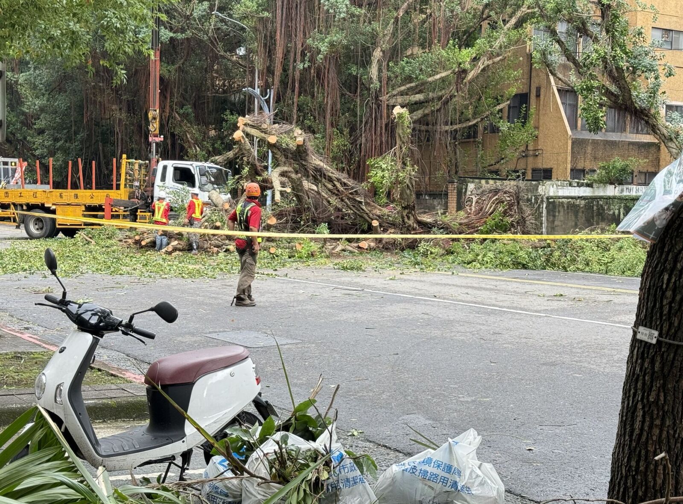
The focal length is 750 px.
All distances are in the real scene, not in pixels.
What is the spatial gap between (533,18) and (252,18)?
38.1 ft

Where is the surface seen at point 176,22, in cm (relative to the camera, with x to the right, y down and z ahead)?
(-772, -1072, 3522)

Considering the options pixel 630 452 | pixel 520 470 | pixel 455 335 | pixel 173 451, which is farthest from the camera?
pixel 455 335

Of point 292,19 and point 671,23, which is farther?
point 671,23

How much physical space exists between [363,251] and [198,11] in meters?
18.2

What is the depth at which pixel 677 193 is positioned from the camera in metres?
2.76

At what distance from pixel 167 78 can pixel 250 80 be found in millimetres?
3979

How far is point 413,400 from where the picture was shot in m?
6.34

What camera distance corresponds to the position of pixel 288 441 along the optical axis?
3.10 m

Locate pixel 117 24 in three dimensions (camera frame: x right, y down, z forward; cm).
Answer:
(-291, -294, 975)

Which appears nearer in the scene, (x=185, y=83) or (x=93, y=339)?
(x=93, y=339)

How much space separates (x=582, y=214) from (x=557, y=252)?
667 centimetres

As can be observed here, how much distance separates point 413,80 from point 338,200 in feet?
40.8

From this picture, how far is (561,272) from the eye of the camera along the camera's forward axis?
18.5 m

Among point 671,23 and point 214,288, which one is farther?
point 671,23

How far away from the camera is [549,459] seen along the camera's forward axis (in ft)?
16.2

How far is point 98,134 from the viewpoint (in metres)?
40.8

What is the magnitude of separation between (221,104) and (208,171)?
14.7 metres

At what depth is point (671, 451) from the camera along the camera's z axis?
288 centimetres

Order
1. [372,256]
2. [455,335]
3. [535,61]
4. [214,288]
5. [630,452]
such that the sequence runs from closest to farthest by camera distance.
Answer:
[630,452] < [455,335] < [214,288] < [372,256] < [535,61]

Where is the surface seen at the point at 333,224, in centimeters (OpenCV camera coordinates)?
(-24, -81, 2169)

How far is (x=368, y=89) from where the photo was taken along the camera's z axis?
31.6m

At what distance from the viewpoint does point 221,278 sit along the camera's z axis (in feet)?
50.7
